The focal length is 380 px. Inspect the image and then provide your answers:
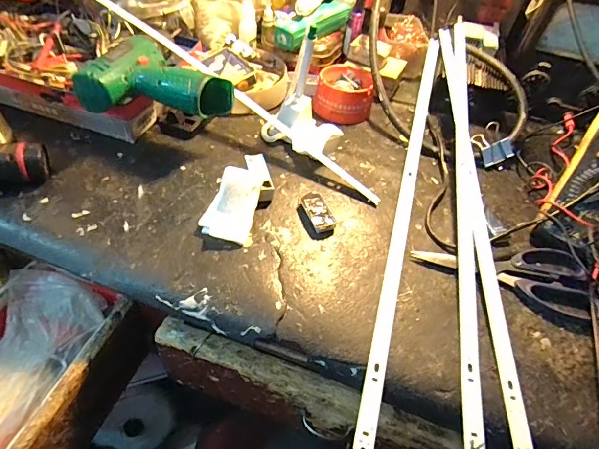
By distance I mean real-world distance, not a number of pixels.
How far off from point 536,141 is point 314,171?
347 mm

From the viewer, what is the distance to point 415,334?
1.122 feet

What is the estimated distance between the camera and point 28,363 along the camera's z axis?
373 mm

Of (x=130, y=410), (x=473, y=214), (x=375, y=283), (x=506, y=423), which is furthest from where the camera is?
(x=130, y=410)

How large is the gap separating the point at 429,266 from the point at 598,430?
18.1 cm

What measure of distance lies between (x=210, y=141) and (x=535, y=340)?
41.2 centimetres

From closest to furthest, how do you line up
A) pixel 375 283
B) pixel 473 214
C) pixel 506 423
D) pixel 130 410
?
1. pixel 506 423
2. pixel 375 283
3. pixel 473 214
4. pixel 130 410

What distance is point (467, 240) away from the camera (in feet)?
1.296

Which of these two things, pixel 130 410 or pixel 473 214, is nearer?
pixel 473 214

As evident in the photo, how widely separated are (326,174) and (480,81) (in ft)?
0.951

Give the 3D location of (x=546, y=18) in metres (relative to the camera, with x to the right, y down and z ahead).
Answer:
(0.340, -0.284, 0.529)

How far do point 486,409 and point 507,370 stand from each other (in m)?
0.040

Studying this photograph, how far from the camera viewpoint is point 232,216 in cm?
38.1

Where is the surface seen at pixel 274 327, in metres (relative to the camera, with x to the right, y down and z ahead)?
(-0.022, 0.089, 0.332)

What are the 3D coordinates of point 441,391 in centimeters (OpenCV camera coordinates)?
(11.6, 13.7, 31.4)

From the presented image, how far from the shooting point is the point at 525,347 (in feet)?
1.131

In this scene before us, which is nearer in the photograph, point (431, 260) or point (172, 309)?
point (172, 309)

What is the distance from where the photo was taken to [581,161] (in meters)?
0.415

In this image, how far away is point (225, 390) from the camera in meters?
0.427

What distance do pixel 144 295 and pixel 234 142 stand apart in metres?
0.230

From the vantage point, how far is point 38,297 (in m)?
0.411

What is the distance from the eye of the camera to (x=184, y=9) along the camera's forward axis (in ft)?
1.847

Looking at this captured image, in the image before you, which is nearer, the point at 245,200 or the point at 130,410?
the point at 245,200
